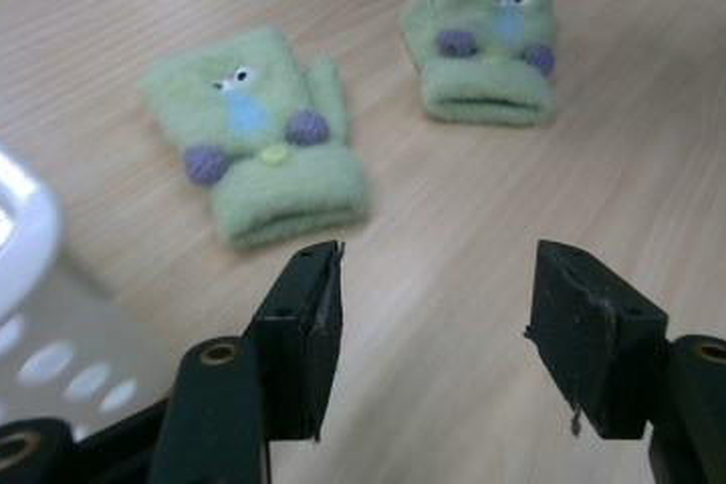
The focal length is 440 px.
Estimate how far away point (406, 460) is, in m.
0.129
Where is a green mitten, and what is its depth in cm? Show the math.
Pixel: (251, 113)
Edges: (184, 156), (346, 114)
Apparent span = √((346 - 184)² + (156 - 114)²) = 167 px
True span ≈ 7.4 cm
Depth = focal length · true span / apparent span = 440 · 7.4 / 167 = 19.5 cm
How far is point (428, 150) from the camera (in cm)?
19.9
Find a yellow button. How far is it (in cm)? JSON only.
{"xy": [273, 154], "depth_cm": 17.4}
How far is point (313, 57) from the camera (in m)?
0.233
